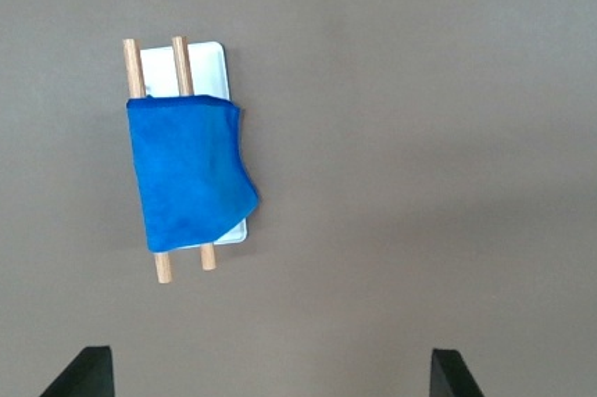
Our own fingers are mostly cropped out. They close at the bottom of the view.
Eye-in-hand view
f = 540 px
In this wrist-cam shot, is the rods @ (164, 263) on the left or the right side of the fingers?
Left

Please say distance from gripper finger tip until the towel @ (188, 174). In cm, please.
39.3 cm

So how far away from us is the rods @ (164, 263) in this picture? In cm, please.
54.7 cm

